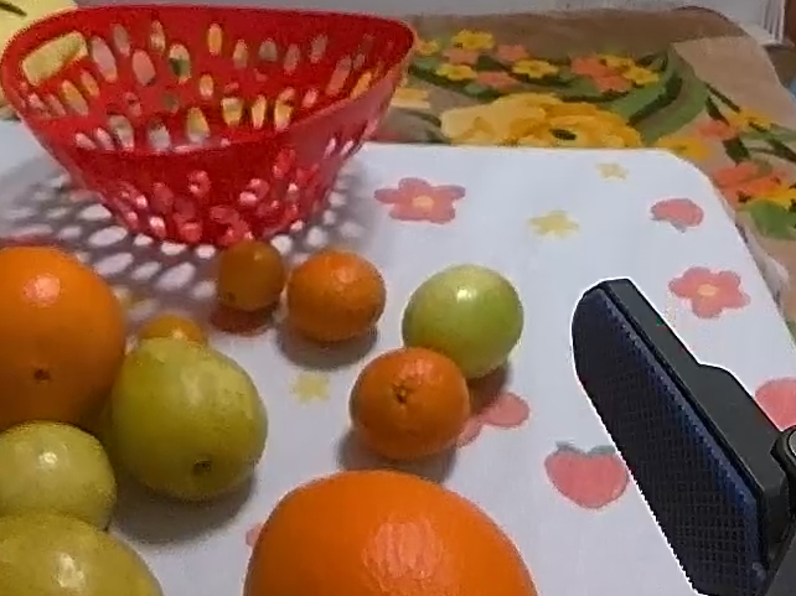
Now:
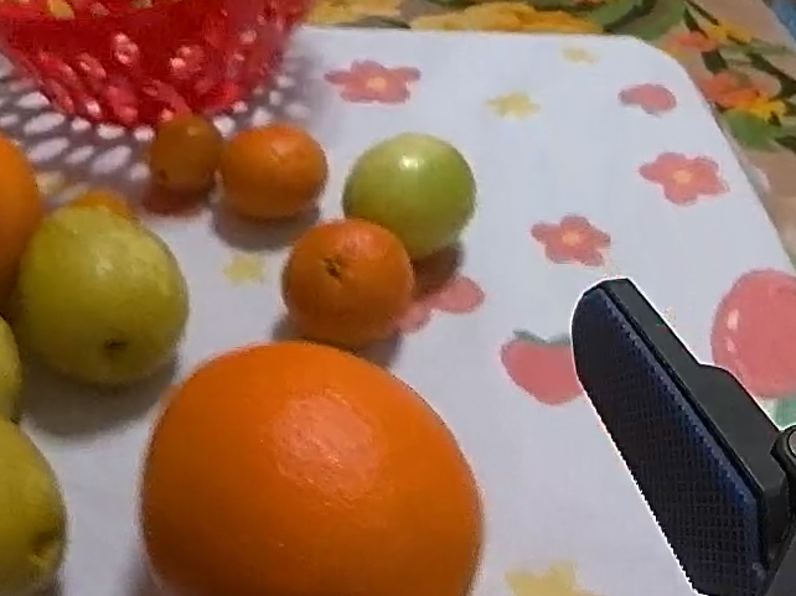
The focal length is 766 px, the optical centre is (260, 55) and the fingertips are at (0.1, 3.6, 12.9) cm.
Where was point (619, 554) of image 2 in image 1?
out of view
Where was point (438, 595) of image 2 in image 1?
out of view
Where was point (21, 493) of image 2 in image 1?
out of view
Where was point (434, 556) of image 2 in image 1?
out of view
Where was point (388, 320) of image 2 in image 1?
[447, 437]
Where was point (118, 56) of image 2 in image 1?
[189, 186]
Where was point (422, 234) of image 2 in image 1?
[476, 360]
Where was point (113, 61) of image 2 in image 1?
[183, 189]
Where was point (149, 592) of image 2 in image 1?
out of view
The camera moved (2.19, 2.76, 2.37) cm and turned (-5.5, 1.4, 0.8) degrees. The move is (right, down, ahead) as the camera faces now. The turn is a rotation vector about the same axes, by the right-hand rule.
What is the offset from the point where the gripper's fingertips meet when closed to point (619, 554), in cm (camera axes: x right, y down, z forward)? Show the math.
In image 1: out of view, so can't triangulate
Depth by eye: about 16.6 cm
Right of the camera: about 10.3 cm
Down from the camera: about 14.3 cm
Offset = (right, down, depth) - fingertips = (10.3, 14.3, 16.6) - (0.1, 3.6, 12.9) = (10.2, 10.7, 3.7) cm
Would closing now pinch that exact spot? no
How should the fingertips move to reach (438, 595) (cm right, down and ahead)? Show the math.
In image 1: out of view, so can't triangulate
Depth by eye: about 12.0 cm
Right of the camera: about 3.5 cm
Down from the camera: about 10.6 cm
Offset = (right, down, depth) - fingertips = (3.5, 10.6, 12.0) - (0.1, 3.6, 12.9) = (3.4, 7.0, -0.9) cm
Would closing now pinch that exact spot? no
